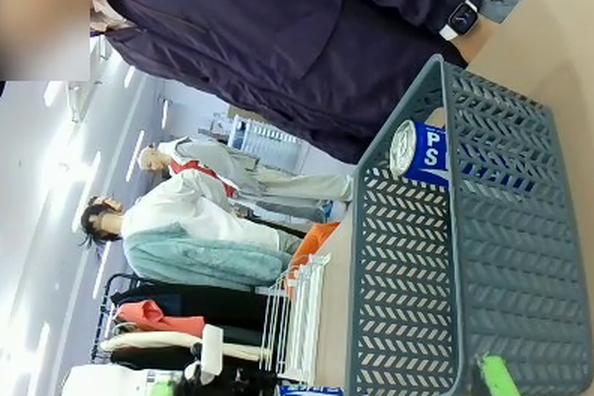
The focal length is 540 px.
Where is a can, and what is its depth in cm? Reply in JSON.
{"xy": [419, 144], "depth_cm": 52.9}
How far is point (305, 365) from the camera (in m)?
1.16
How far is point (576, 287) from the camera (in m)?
0.40
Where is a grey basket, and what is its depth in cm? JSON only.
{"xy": [468, 270], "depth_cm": 37.3}
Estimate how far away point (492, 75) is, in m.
0.64
